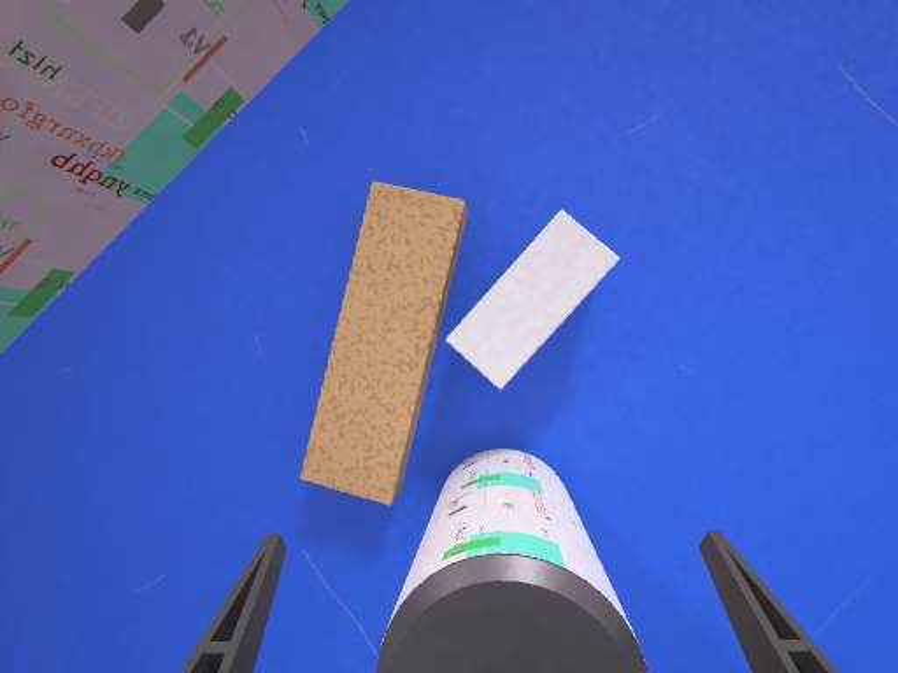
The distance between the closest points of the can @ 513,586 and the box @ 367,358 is 2.1 cm.
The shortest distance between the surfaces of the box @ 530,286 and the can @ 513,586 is 3.2 cm.
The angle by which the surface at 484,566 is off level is 46 degrees.
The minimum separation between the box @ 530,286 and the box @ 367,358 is 0.9 cm.
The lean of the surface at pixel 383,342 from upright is 90 degrees.
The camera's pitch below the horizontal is 83 degrees.
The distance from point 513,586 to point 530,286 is 11.4 cm.
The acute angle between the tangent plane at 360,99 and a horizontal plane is 0 degrees.
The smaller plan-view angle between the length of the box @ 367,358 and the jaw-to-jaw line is 76 degrees.
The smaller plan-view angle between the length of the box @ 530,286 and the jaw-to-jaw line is 48 degrees.
